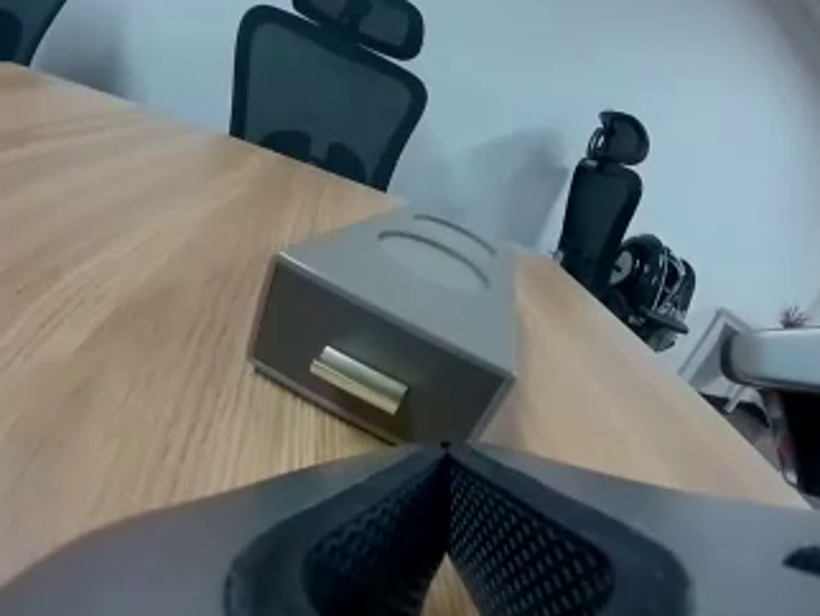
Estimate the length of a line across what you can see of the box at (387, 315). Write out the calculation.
Physical span ≈ 11.9 cm
Edge pixels: (273, 258), (514, 379)
Span in pixels = √((514 − 273)² + (379 − 258)²) = 270 px
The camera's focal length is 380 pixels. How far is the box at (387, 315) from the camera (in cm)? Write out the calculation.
Distance from the camera = focal length × physical span / span in pixels = 380 × 11.9 / 270 = 16.7 cm
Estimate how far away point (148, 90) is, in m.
1.175
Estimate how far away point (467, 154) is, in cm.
149.8
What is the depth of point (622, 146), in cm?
119.9
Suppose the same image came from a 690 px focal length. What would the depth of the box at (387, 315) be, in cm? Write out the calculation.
Distance from the camera = focal length × physical span / span in pixels = 690 × 11.9 / 270 = 30.4 cm
